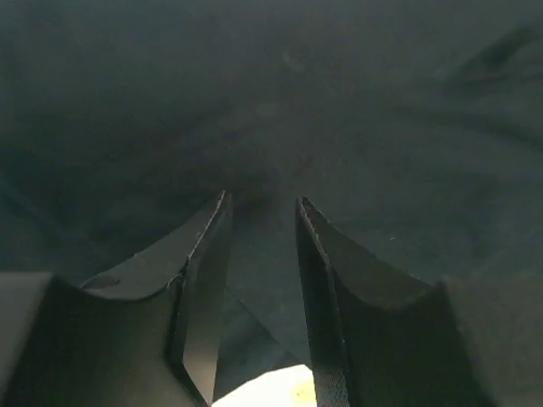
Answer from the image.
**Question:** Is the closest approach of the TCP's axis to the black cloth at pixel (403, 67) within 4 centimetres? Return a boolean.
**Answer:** false

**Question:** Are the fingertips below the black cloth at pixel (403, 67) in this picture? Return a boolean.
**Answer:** true

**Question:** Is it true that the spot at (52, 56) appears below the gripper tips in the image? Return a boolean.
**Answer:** false

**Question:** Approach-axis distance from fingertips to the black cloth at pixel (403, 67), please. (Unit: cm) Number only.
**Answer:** 6.7

